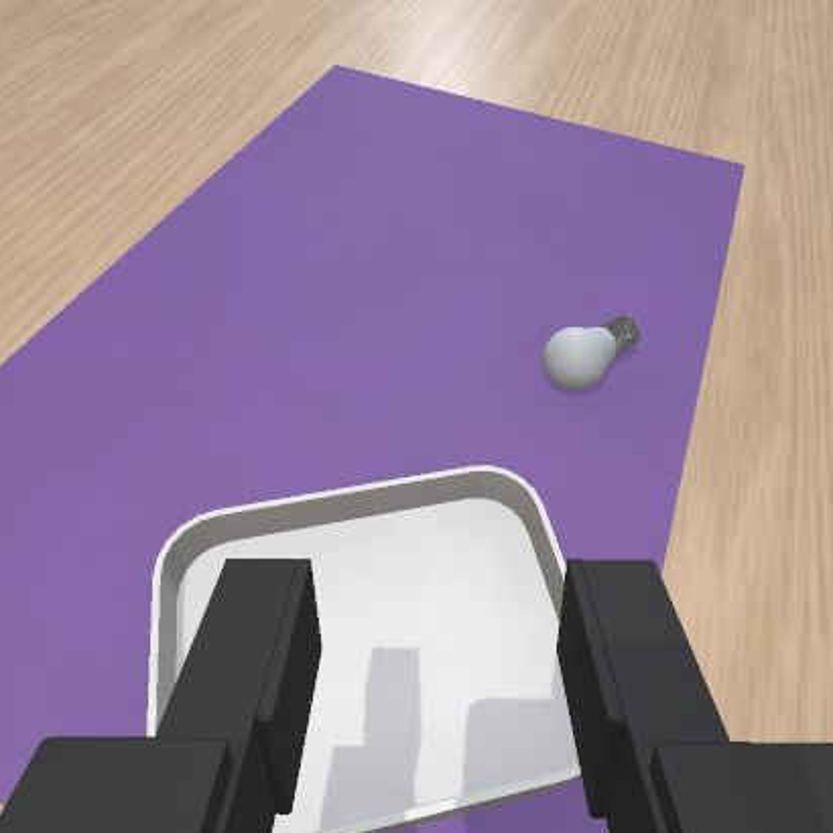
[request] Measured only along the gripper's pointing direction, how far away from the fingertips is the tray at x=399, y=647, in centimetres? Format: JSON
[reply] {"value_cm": 8.2}
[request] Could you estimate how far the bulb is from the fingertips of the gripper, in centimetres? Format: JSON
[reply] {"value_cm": 20.6}
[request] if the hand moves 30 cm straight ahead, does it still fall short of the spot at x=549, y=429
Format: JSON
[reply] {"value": false}
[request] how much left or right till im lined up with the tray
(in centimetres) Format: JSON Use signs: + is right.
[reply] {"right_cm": -1.3}
